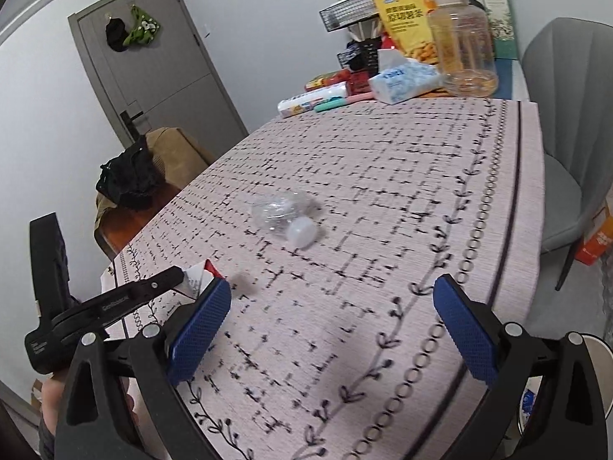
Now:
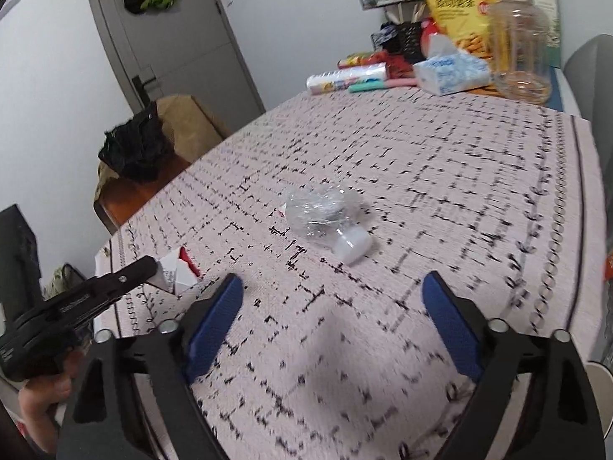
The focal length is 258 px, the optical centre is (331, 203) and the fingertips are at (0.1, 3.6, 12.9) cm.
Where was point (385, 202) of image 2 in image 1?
[333, 199]
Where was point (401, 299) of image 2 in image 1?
[340, 270]
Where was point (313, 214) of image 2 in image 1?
[271, 211]
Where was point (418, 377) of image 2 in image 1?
[353, 329]
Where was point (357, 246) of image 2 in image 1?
[304, 232]
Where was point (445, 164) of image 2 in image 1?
[387, 162]
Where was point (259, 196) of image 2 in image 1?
[237, 208]
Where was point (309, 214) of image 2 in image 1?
[267, 212]
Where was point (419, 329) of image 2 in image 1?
[354, 291]
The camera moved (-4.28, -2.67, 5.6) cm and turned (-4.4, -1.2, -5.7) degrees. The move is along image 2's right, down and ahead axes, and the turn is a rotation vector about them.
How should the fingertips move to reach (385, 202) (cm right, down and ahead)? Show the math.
Match in image 1: (333, 199)
Lens distortion: small
Corrected for the turn = (333, 199) rotated by (4.4, 1.2, 5.7) degrees = (340, 180)
Shift in x = 340 - 385 = -45 px
Pixels from centre = 340 - 331 = 9 px
Depth = (focal length * move right - pixels from centre * move ahead) / shift = (258 * (-4.28) - 9 * 5.6) / (-45) = (-1104.24 - 50.4) / (-45) = -1154.64 / (-45) = 25.7 cm
Right of the camera = (x - centre x) * depth / focal length = (385 - 331) * 25.7 / 258 = 5.4 cm
Down from the camera = (y - centre y) * depth / focal length = (202 - 203) * 25.7 / 258 = -0.1 cm
From the fingertips = (right, down, depth) - fingertips = (5.4, -0.1, 25.7) - (0.1, 3.6, 12.9) = (5.3, -3.7, 12.8) cm
Would the fingertips close on that exact spot? no
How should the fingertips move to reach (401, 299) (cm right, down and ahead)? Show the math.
Match in image 1: (340, 270)
Lens distortion: too large to triangulate
Depth by eye: about 17.3 cm
Right of the camera: about 5.1 cm
Down from the camera: about 7.0 cm
From the fingertips = (right, down, depth) - fingertips = (5.1, 7.0, 17.3) - (0.1, 3.6, 12.9) = (5.0, 3.4, 4.4) cm
Would the fingertips close on that exact spot? no
